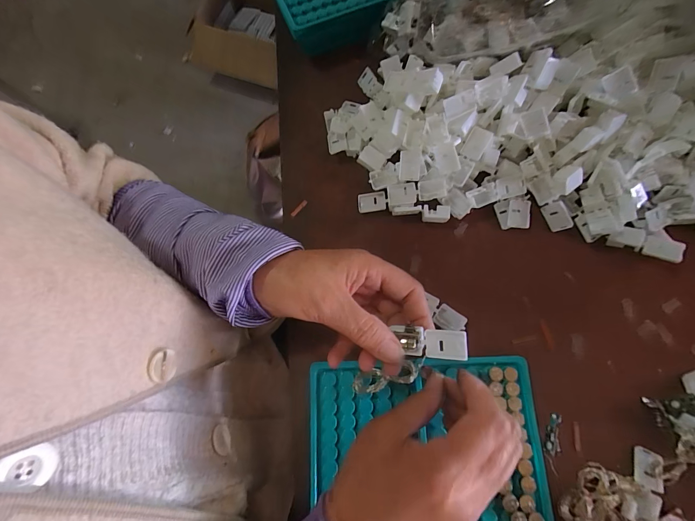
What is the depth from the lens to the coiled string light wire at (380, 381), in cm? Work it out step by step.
Opposite edges: (352, 385), (421, 368)
Real size parallel to the image plane ≈ 6.0 cm
Size in pixels = √((421 − 352)² + (385 − 368)²) = 71 px
Focal length ≈ 320 px
Depth = focal length × real size / size in pixels = 320 × 6.0 / 71 = 27.0 cm
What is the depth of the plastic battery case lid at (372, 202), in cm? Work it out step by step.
Opposite edges: (358, 204), (387, 200)
Real size parallel to the image plane ≈ 3.0 cm
Size in pixels = √((387 − 358)² + (204 − 200)²) = 29 px
Depth = focal length × real size / size in pixels = 320 × 3.0 / 29 = 33.1 cm
